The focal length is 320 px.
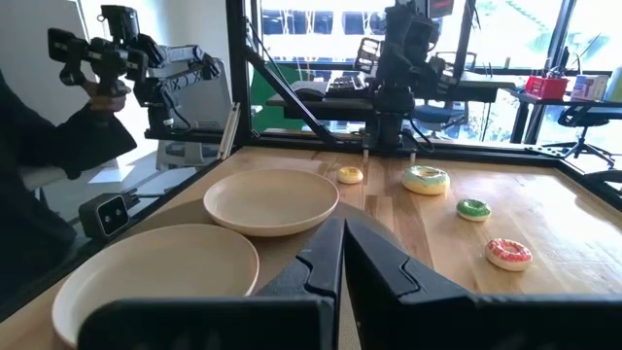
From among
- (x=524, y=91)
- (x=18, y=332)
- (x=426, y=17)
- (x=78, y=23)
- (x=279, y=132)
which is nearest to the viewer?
(x=18, y=332)

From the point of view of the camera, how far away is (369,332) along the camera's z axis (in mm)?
77

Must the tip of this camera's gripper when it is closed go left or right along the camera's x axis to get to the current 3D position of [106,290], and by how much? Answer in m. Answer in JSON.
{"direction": "left", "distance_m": 0.225}

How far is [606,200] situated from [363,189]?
0.42 m

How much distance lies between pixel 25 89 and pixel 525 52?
182.36 inches

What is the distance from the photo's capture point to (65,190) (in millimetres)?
2439

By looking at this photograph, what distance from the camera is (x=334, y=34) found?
3.28 m

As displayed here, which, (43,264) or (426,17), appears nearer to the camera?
(43,264)

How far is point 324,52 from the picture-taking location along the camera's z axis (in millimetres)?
3357

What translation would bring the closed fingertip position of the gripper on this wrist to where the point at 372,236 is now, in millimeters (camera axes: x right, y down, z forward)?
(6, -2, -20)

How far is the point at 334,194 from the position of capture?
48.5 cm

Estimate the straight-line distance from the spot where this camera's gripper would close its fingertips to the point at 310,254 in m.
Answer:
0.04

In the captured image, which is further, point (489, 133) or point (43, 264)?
point (489, 133)

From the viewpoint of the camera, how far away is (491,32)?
10.551 ft

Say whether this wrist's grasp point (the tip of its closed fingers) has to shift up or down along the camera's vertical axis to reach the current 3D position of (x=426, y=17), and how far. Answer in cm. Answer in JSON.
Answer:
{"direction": "up", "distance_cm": 28.8}

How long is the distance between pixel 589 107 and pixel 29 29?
14.401 ft

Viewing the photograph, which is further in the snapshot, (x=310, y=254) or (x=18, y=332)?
(x=18, y=332)

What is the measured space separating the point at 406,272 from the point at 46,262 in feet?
1.55

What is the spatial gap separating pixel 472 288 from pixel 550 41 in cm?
386.9

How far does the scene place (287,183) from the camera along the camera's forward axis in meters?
0.56

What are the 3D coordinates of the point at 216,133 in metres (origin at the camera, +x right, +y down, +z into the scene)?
(-0.266, -0.115, 0.850)

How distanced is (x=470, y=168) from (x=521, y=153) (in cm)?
15.0

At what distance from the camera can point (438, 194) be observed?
564mm

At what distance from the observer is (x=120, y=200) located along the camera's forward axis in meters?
0.42

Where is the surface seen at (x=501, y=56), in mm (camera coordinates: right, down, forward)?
(1962, -1254, 3284)

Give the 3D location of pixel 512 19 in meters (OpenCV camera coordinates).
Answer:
(1.989, -1.575, 3.145)

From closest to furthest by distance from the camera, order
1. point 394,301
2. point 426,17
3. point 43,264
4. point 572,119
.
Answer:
point 394,301 < point 43,264 < point 426,17 < point 572,119
